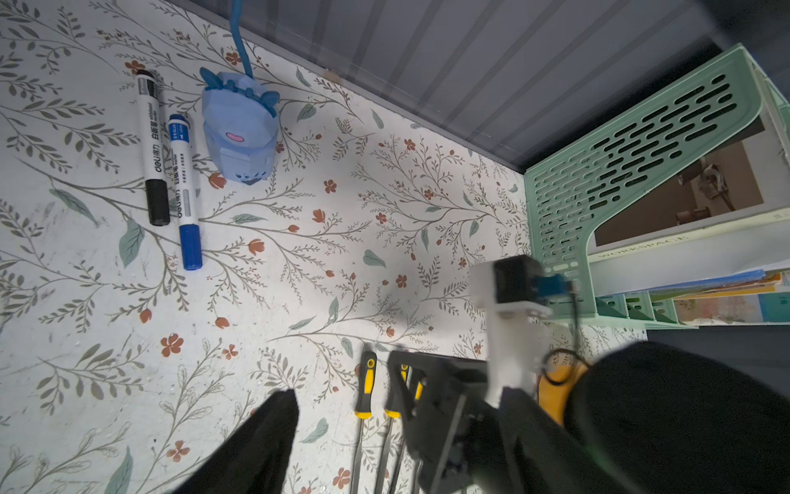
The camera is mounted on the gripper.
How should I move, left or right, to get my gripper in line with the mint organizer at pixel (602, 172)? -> Right, no doubt.
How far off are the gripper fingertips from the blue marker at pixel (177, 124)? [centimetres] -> approx 30.7 centimetres
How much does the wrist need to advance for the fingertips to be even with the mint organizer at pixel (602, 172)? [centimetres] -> 33.2 centimetres more.
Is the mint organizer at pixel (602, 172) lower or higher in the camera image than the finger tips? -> The mint organizer at pixel (602, 172) is higher in the camera image.
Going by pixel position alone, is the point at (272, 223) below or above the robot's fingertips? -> The point at (272, 223) appears above the robot's fingertips in the camera image.
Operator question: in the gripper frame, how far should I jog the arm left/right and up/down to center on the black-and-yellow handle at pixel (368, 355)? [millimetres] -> It's 27 millimetres to the left and 142 millimetres down in the gripper's frame.
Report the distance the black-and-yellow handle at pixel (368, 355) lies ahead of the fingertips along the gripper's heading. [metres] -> Looks like 0.152 metres.
